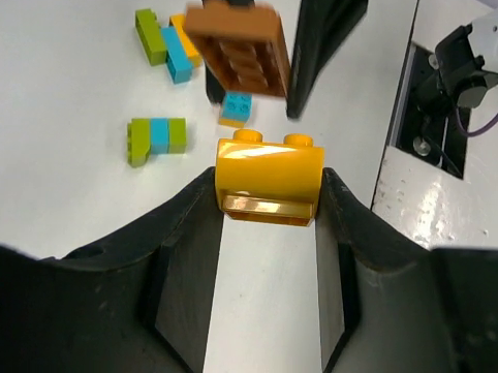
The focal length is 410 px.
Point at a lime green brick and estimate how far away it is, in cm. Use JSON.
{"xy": [176, 124], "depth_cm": 45.0}
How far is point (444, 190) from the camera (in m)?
0.567
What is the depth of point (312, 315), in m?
0.444
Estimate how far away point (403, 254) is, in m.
0.074
